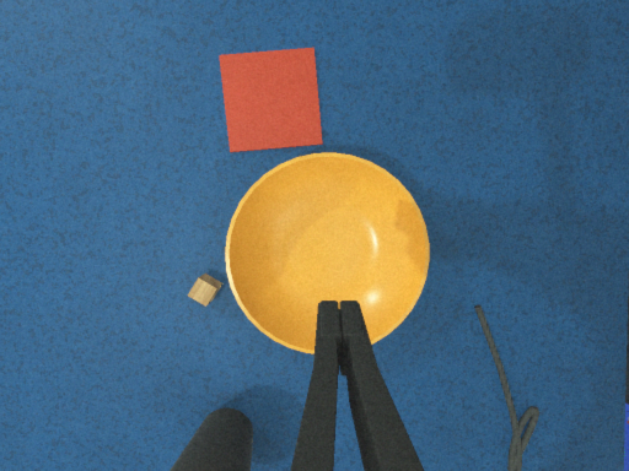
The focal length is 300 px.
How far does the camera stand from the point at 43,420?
283 millimetres

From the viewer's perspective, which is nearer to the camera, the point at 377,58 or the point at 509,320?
the point at 377,58

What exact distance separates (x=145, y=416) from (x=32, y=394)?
104mm

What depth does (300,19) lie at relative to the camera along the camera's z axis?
10.19 inches

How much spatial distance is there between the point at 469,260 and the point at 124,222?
0.315m

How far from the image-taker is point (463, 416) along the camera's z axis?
295 mm

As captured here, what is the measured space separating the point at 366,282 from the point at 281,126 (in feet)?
0.514

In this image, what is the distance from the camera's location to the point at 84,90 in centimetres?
25.9

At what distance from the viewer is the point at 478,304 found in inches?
11.24

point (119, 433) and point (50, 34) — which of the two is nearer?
point (50, 34)

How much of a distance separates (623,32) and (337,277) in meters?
0.333

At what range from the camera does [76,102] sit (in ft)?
0.851

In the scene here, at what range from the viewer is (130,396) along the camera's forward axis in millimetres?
283

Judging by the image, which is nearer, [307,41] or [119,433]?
[307,41]

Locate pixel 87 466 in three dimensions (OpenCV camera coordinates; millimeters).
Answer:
(-215, 220, 288)

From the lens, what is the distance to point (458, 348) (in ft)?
0.948

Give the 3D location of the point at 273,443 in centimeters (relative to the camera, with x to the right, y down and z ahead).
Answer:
(-4.0, 20.0, 29.2)
